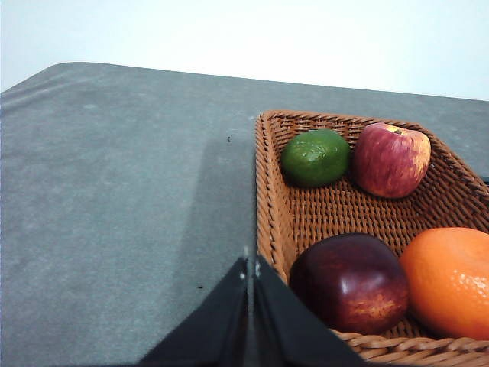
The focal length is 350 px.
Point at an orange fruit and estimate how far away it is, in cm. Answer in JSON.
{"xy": [445, 260], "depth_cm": 21.1}
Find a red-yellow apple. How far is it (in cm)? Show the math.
Pixel: (391, 154)
Edge pixels: (382, 196), (398, 127)
Span in pixels = √((398 − 382)² + (196 − 127)²) = 71 px
Physical span ≈ 6.8 cm
Distance = focal length × physical span / span in pixels = 350 × 6.8 / 71 = 33.5 cm
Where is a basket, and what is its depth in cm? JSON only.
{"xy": [296, 217], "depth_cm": 32.1}
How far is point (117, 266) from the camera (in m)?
0.270
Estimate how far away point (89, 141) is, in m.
0.432
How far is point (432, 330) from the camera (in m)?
0.215
